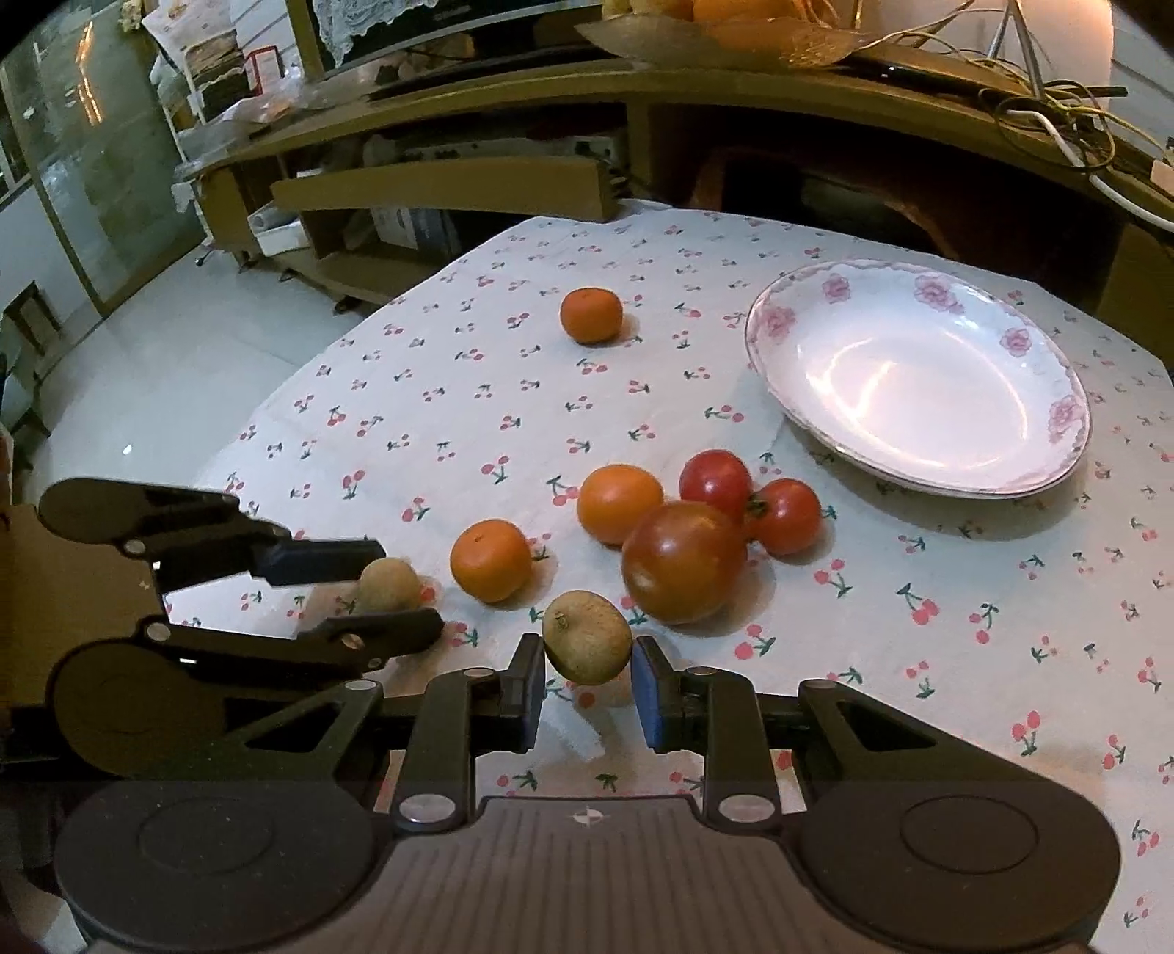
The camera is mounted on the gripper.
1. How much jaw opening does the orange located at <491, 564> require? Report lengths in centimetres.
Around 3.1 centimeters.
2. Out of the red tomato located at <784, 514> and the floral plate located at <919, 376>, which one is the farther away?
The floral plate.
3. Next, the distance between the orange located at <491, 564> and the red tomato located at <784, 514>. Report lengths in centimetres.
Around 10.7 centimeters.
